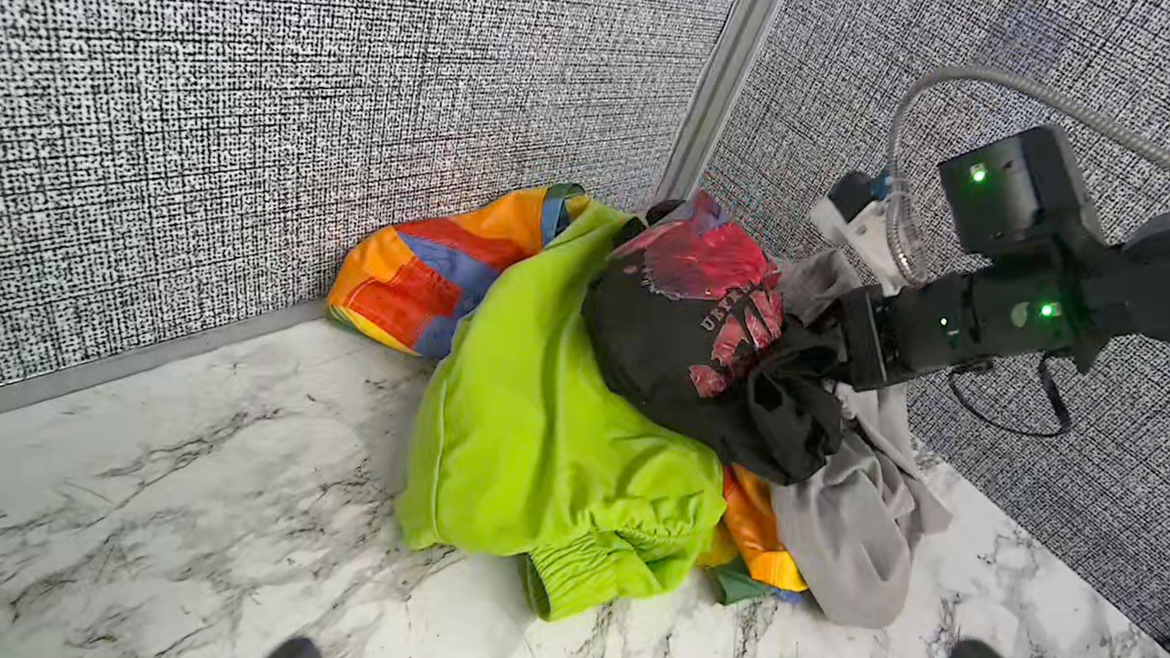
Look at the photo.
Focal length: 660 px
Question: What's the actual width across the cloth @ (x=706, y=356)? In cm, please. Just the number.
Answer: 10.9

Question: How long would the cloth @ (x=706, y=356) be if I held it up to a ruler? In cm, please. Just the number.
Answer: 18.2

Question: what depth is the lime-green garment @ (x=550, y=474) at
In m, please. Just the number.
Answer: 0.400

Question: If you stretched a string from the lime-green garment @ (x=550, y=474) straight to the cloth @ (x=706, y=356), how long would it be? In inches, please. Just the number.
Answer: 4.6

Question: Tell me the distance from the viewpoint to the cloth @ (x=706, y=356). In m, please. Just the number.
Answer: 0.402

